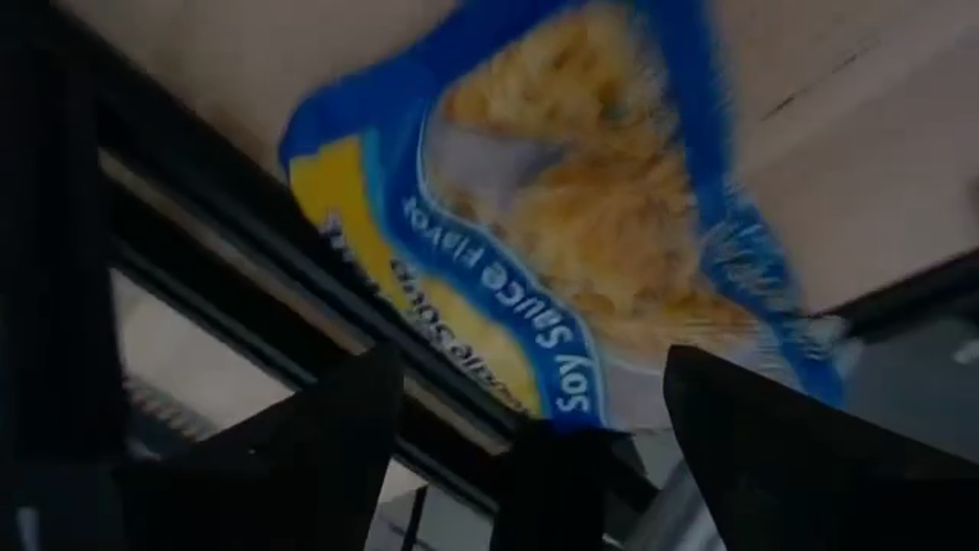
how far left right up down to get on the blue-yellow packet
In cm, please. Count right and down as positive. (-0.7, -4.2)
